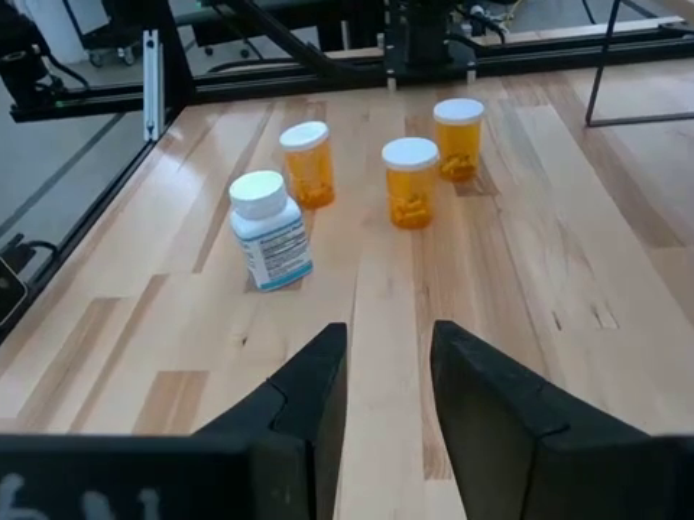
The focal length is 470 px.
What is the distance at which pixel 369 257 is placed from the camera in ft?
1.269

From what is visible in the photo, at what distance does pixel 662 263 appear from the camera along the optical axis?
1.123 feet

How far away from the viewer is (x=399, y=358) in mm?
306

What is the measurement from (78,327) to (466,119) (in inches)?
14.29

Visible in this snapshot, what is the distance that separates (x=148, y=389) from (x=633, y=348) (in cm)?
31.2

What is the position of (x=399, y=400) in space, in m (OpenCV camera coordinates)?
(0.032, 0.084, 0.282)

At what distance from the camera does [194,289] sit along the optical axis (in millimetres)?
383

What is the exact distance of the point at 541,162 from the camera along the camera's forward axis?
0.466 metres

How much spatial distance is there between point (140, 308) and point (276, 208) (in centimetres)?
14.3

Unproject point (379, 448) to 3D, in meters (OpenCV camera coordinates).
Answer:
(0.018, 0.105, 0.260)

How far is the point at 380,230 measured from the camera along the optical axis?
0.413 meters

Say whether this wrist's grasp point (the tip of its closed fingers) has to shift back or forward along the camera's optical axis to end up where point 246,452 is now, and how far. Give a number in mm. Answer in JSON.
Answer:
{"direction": "back", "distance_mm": 74}

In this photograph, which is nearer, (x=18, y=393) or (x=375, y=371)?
(x=375, y=371)

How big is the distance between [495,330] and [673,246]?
16.2 cm

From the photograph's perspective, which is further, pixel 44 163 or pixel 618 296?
pixel 44 163

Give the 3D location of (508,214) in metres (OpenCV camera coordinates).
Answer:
(0.139, -0.039, 0.409)

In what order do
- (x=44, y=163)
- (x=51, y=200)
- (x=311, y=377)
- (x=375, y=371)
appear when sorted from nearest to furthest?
1. (x=311, y=377)
2. (x=375, y=371)
3. (x=51, y=200)
4. (x=44, y=163)

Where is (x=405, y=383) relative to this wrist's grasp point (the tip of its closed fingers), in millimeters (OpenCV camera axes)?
(27, 56, 182)

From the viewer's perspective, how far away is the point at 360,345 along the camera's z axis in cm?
31.8

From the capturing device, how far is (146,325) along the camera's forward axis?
0.358 metres

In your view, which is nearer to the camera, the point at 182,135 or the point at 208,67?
the point at 182,135

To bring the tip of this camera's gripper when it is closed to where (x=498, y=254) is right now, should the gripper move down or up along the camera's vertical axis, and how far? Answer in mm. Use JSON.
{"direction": "up", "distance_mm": 24}

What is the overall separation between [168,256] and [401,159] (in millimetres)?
222

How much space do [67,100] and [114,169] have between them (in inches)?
10.31

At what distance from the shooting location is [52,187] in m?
2.491

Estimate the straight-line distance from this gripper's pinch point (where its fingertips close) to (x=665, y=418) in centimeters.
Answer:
22.8

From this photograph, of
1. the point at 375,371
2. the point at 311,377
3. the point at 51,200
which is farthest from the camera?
the point at 51,200
